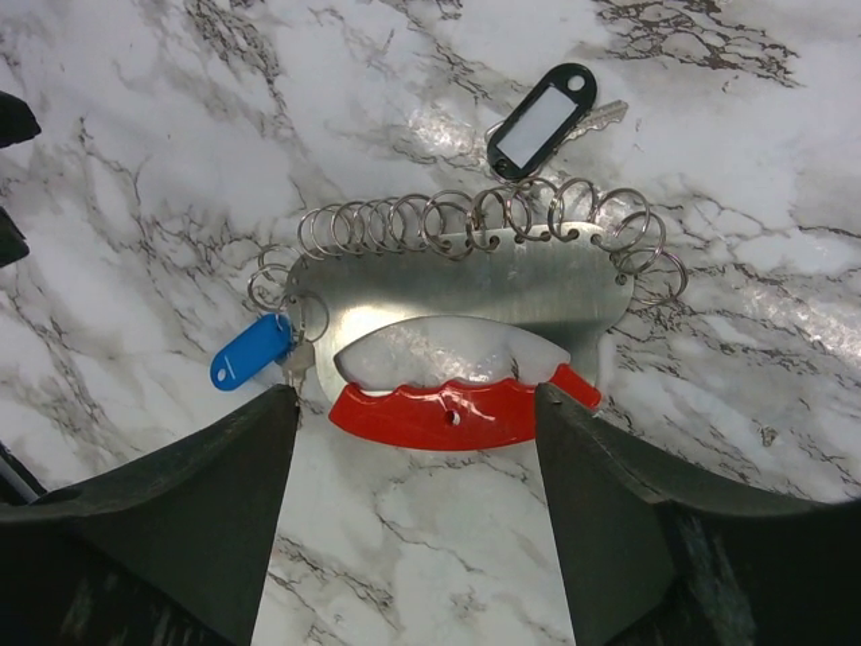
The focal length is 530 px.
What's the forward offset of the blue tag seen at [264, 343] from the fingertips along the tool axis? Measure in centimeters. 7.4 cm
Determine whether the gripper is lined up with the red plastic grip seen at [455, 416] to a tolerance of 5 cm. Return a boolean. False
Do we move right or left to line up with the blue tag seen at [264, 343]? Left
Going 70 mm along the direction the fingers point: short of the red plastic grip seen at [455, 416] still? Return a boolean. False
